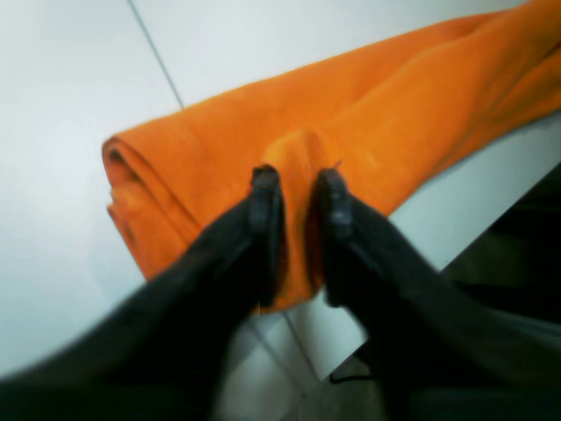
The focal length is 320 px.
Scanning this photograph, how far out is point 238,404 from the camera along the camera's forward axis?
0.540 ft

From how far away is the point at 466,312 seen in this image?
0.182ft

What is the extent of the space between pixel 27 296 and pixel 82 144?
0.216ft

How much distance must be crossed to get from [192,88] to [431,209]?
0.182 metres

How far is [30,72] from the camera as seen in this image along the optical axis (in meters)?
0.139

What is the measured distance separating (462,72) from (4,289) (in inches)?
9.85

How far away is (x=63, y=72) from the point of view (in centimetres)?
14.4

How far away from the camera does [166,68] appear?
16.1 cm

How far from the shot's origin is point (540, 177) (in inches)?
11.75

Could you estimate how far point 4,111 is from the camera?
134mm

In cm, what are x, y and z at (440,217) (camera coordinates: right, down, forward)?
(12.3, 0.5, 23.4)

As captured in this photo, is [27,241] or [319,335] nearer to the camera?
[27,241]

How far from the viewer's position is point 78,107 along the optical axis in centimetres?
14.5

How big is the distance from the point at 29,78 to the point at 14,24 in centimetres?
2.3

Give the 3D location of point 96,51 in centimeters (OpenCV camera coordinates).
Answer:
(-8.2, -7.2, 14.9)

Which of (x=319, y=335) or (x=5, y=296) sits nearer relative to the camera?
(x=5, y=296)
